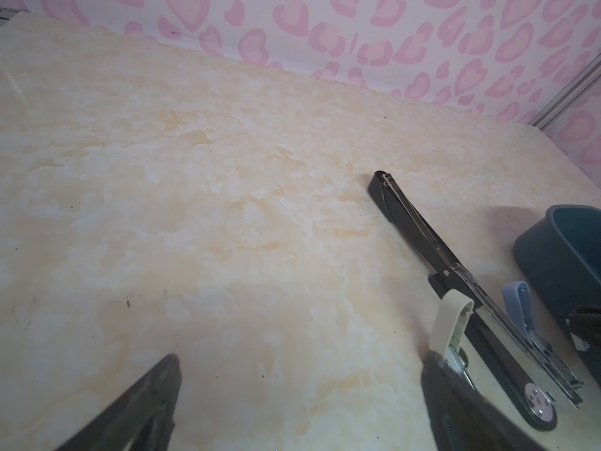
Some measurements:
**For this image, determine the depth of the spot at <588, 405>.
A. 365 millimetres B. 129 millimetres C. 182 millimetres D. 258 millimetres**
D.

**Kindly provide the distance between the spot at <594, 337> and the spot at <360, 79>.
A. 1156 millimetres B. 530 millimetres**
B.

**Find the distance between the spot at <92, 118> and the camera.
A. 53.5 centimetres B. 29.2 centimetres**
B.

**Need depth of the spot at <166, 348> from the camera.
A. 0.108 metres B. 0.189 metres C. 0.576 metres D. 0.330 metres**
B.

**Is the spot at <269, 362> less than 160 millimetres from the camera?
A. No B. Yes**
A.

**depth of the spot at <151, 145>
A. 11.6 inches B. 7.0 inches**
A.

